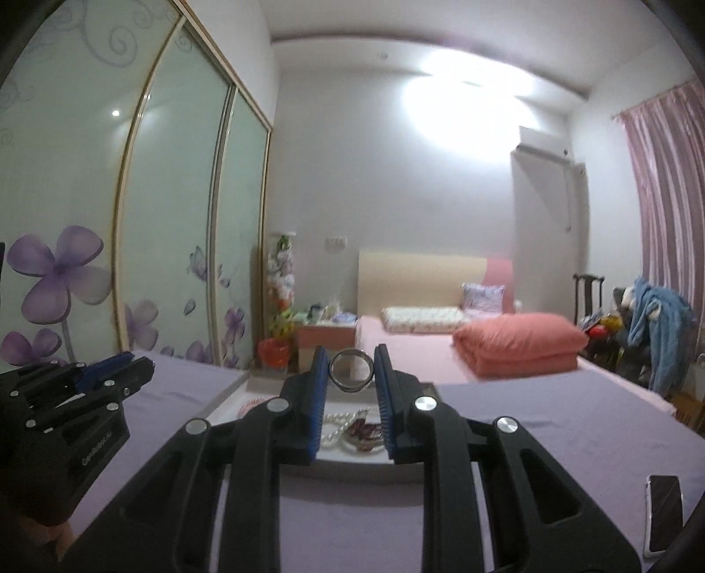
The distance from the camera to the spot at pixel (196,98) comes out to 104 cm.
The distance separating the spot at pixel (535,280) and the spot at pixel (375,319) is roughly 170 cm.
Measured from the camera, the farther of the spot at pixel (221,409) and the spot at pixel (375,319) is the spot at pixel (375,319).
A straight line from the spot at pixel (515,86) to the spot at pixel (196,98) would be 301 cm long.
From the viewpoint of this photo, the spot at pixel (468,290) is 216 cm away.
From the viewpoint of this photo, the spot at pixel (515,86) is 192 cm away.
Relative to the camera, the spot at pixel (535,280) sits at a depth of 228 cm.
